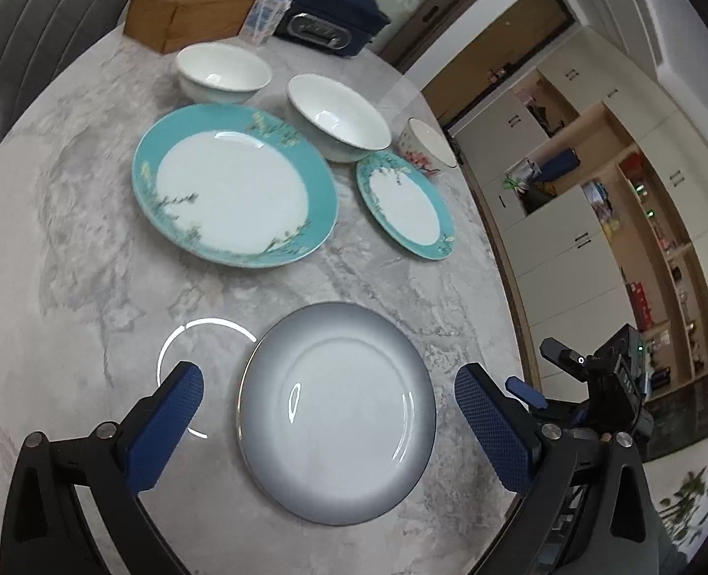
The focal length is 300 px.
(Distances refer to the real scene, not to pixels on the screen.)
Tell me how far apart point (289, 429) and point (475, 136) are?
3706 millimetres

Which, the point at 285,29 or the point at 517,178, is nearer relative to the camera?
the point at 285,29

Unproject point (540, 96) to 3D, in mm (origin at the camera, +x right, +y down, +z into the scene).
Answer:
(2059, -2000, 2378)

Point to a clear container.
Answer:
(265, 16)

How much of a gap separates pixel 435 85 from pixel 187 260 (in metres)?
3.406

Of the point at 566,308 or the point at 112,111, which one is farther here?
the point at 566,308

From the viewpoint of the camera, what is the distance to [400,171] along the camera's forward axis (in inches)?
19.81

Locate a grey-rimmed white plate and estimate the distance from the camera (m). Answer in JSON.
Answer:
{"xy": [335, 412], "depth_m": 0.274}

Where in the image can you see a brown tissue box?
(180, 16)

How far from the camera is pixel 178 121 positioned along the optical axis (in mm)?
259

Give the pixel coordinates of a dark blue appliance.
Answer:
[323,7]

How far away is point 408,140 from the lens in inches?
19.07

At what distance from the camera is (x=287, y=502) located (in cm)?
21.2

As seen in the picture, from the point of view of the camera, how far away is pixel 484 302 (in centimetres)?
51.4

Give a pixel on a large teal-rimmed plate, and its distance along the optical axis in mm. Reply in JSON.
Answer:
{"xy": [235, 184], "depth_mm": 312}

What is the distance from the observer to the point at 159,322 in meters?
0.217

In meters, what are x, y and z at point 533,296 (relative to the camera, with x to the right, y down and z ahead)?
(1.543, 0.086, 2.332)

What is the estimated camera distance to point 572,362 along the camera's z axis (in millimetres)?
206

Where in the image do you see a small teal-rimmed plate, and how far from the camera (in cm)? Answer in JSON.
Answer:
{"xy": [405, 206], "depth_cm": 46.9}

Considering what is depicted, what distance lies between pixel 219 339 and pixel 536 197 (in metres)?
2.979

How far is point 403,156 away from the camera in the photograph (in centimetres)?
51.6

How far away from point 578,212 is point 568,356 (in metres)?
2.576

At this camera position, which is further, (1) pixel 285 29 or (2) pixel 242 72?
(1) pixel 285 29
